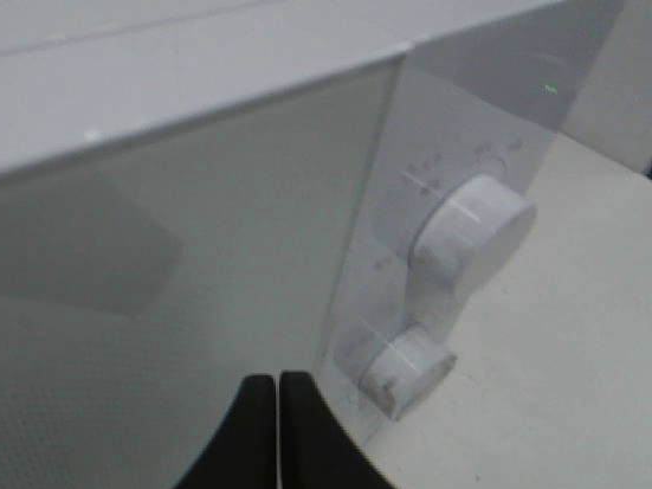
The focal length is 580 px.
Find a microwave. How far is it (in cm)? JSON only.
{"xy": [161, 201], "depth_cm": 9.5}
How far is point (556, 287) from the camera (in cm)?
43.6
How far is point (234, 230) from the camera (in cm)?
11.2
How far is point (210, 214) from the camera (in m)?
0.10
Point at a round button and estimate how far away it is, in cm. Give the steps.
Position in the image: (464, 243)
Opposite edges: (438, 285), (504, 185)
Apparent size = sqrt((504 - 438)^2 + (285 - 185)^2) = 120 px
Real size: about 3.5 cm
Distance = focal length * real size / apparent size = 580 * 3.5 / 120 = 16.9 cm
